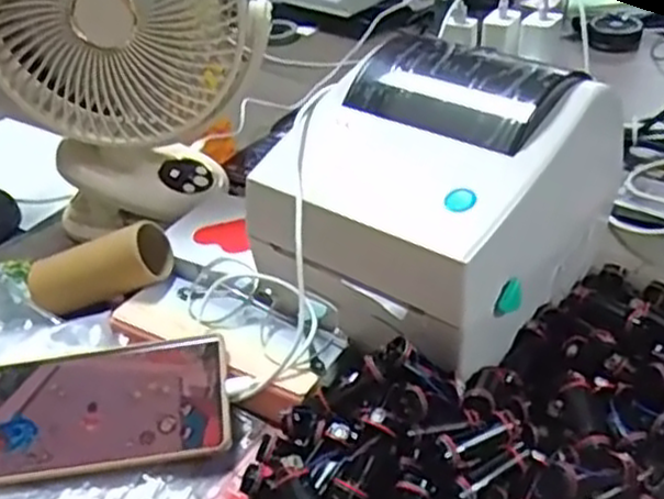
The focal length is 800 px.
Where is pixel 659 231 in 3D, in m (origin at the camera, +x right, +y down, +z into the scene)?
(0.252, -0.014, 0.624)

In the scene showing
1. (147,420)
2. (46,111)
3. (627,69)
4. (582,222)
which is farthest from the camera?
(627,69)

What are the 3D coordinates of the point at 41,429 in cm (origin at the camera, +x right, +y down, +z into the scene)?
(-17.5, 10.8, 48.2)

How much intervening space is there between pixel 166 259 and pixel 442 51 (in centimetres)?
24.1

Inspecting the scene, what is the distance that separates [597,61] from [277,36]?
40.7 centimetres

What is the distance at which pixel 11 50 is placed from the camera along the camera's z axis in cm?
60.7

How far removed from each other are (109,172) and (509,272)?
13.96 inches

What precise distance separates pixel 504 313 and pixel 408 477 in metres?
0.120

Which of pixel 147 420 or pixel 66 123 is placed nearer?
pixel 147 420

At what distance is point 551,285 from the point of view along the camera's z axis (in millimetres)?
518

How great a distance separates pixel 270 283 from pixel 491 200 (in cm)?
16.6

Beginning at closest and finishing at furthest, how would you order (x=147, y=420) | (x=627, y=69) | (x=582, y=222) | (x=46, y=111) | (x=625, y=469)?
(x=625, y=469), (x=147, y=420), (x=582, y=222), (x=46, y=111), (x=627, y=69)

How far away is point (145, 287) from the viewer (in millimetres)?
566

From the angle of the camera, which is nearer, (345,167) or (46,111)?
(345,167)

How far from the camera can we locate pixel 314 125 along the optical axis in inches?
20.79

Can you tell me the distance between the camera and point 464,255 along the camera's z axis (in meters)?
0.428

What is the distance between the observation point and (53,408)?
0.489 meters

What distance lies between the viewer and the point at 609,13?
3.333 ft

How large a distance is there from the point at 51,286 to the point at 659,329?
0.417 meters

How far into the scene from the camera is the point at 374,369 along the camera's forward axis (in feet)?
1.449

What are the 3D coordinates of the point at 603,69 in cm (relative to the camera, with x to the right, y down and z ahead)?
(31.7, -21.0, 94.5)

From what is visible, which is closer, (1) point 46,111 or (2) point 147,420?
(2) point 147,420

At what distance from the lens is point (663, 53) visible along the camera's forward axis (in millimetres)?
963
